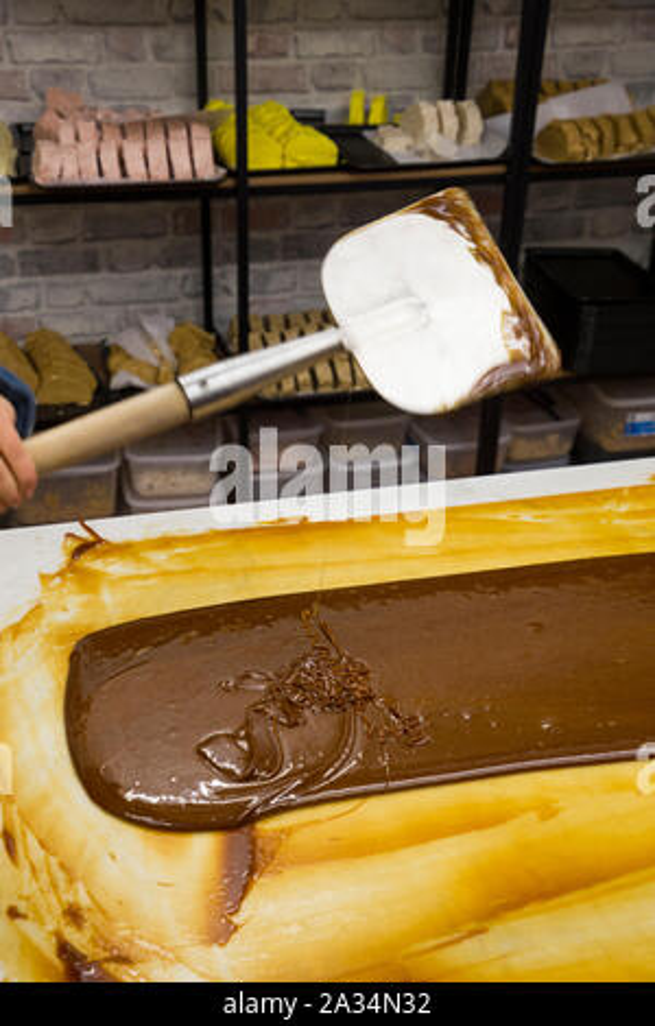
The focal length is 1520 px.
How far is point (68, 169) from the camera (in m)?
2.20
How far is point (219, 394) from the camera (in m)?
1.60
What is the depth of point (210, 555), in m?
1.92
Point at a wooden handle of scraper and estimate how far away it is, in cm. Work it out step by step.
Location: (110, 428)
Endpoints: (33, 457), (184, 400)
Size in the image = sqrt((184 - 33)^2 + (457 - 400)^2) = 161 px
True size ≈ 16.7 cm
Depth = focal length * true size / size in the image = 1520 * 16.7 / 161 = 157.7 cm
